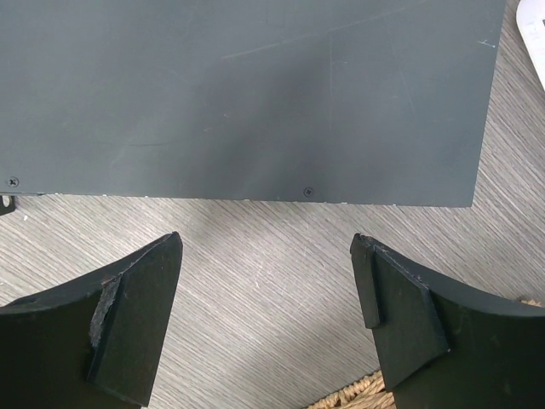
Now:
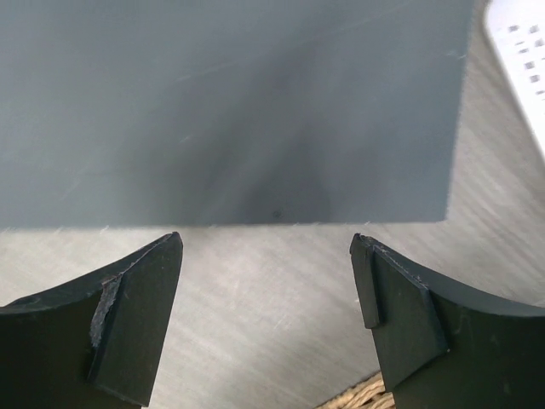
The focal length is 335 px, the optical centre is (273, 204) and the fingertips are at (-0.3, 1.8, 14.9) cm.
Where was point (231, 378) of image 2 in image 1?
[251, 358]
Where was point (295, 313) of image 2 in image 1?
[318, 296]
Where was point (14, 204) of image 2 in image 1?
[65, 170]
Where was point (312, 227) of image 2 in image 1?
[338, 209]
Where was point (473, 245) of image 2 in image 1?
[496, 239]
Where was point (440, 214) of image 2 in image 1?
[464, 205]
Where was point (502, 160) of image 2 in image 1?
[528, 155]
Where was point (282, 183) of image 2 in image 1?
[313, 162]
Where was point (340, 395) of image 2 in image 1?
[356, 382]
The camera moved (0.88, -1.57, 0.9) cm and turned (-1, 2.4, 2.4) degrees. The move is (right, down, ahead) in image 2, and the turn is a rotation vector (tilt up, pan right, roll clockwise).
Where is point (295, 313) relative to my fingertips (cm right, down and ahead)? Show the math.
Same point in image 1: (318, 296)
Lens distortion: small
With the camera's turn undone = (318, 296) rotated by (1, -2.4, -2.4) degrees = (307, 288)
Parallax in y = 288 - 313 = -25 px
Pixels from centre = 288 - 204 = 84 px
Depth = (focal length · move down - pixels from centre · move ahead) / parallax = (335 · (-1.57) - 84 · 0.9) / (-25) = (-525.95 - 75.6) / (-25) = -601.55 / (-25) = 24.1 cm
Right of the camera = (x - centre x) · depth / focal length = (295 - 273) · 24.1 / 335 = 1.6 cm
Down from the camera = (y - centre y) · depth / focal length = (313 - 204) · 24.1 / 335 = 7.8 cm
From the fingertips = (right, down, depth) - fingertips = (1.6, 7.8, 24.1) - (-0.3, 1.8, 14.9) = (1.9, 6.0, 9.2) cm
Between the fingers? no
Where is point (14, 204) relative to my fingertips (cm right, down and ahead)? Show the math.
Same point in image 1: (65, 170)
Lens distortion: small
With the camera's turn undone = (65, 170) rotated by (1, -2.4, -2.4) degrees = (43, 172)
Parallax in y = 172 - 204 = -32 px
Pixels from centre = 172 - 204 = -32 px
Depth = (focal length · move down - pixels from centre · move ahead) / parallax = (335 · (-1.57) - (-32) · 0.9) / (-32) = (-525.95 - (-28.8)) / (-32) = -497.15 / (-32) = 15.5 cm
Right of the camera ≈ -12.2 cm
Down from the camera ≈ 0.0 cm
From the fingertips = (right, down, depth) - fingertips = (-12.2, 0.0, 15.5) - (-0.3, 1.8, 14.9) = (-11.9, -1.8, 0.6) cm
Between the fingers? no
